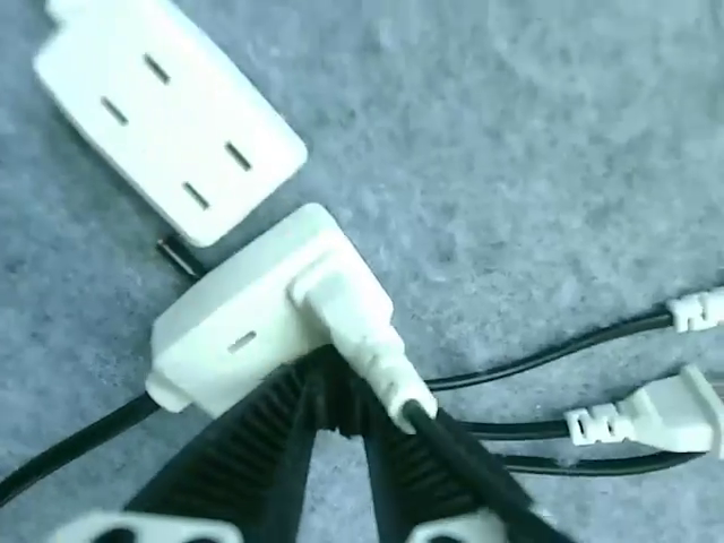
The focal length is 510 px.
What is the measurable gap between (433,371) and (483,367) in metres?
0.012

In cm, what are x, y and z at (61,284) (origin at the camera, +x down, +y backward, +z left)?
(0.3, -11.5, 7.1)

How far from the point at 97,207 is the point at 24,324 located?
3.8 cm

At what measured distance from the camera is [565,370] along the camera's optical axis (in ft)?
0.402

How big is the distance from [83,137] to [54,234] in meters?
0.024

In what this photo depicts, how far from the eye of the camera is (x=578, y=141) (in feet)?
0.315

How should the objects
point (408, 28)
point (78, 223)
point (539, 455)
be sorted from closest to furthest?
point (408, 28)
point (78, 223)
point (539, 455)

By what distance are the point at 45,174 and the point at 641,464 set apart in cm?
15.6

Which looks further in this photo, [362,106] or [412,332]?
[412,332]

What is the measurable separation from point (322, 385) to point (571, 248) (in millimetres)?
61

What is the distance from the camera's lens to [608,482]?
13.8 centimetres

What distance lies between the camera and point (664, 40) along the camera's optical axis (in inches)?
3.46

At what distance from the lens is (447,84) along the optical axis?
92mm

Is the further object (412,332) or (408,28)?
(412,332)

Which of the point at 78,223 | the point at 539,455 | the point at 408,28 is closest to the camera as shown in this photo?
the point at 408,28

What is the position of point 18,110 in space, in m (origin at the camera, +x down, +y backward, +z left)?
(-0.031, -0.096, 0.067)

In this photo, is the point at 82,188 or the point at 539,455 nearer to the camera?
the point at 82,188

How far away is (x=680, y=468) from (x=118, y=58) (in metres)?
0.159

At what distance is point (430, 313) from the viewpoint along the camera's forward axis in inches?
4.58

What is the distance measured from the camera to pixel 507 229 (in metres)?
0.105

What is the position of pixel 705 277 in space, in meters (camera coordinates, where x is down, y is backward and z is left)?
(0.001, -0.112, -0.072)

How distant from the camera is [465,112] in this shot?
9.4cm

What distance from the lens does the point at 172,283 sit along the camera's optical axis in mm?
115
